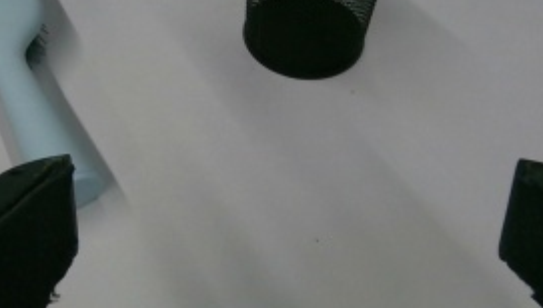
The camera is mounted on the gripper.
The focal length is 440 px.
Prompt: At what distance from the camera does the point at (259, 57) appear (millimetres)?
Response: I'd say 282 millimetres.

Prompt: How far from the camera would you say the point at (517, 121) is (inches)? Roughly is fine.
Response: I'd estimate 11 inches.

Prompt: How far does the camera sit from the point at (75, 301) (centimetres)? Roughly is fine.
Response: Roughly 20 centimetres.

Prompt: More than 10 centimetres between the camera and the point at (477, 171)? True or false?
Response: true

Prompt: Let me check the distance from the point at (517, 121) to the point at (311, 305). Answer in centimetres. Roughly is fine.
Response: I get 17 centimetres.

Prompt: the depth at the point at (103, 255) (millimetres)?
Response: Around 211 millimetres.

